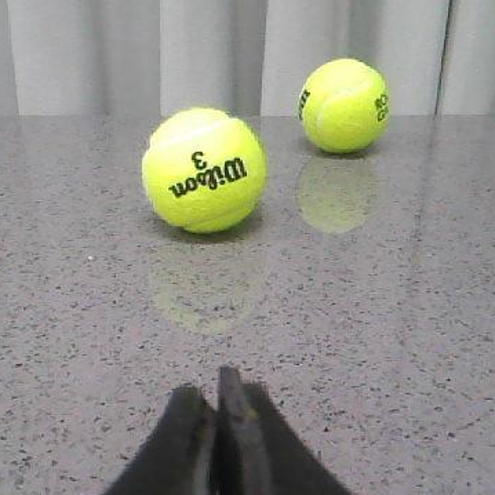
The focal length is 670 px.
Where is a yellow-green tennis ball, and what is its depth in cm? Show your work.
Location: (203, 168)
Edge pixels: (204, 108), (204, 232)
Apparent span = 232 - 108 = 124 px
Physical span: about 7.0 cm
Distance from the camera = focal length * physical span / apparent span = 670 * 7.0 / 124 = 37.8 cm
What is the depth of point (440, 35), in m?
0.616
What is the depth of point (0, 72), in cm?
65.5
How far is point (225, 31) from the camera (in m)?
0.622
